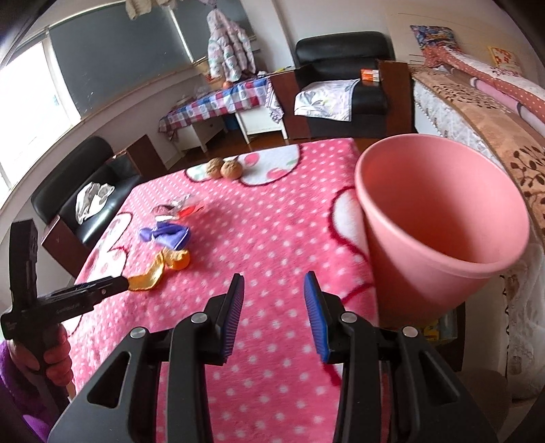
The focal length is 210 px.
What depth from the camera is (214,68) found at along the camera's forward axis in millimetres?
1370

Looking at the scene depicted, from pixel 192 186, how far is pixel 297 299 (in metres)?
0.30

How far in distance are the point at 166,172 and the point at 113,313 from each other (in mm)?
1212

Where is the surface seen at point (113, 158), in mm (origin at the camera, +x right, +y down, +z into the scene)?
(-1074, -444, 1057)

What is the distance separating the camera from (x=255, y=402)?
0.372 ft

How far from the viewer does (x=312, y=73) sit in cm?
134.1

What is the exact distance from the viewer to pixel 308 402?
10.4cm

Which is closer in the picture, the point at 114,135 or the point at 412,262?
the point at 412,262

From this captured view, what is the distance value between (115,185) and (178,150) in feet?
3.65

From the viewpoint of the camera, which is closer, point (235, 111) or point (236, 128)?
point (235, 111)

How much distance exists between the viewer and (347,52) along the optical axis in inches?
47.14

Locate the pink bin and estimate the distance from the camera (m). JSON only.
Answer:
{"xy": [439, 218], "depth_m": 0.278}

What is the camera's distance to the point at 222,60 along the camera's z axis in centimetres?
134.3

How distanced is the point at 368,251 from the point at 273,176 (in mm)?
186

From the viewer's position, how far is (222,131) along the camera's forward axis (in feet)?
7.24

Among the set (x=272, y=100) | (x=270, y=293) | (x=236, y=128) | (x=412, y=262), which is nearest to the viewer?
(x=412, y=262)

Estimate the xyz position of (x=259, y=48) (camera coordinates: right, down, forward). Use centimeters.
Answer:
(-13.7, -170.2, 150.2)

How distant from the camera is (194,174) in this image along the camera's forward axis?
390mm
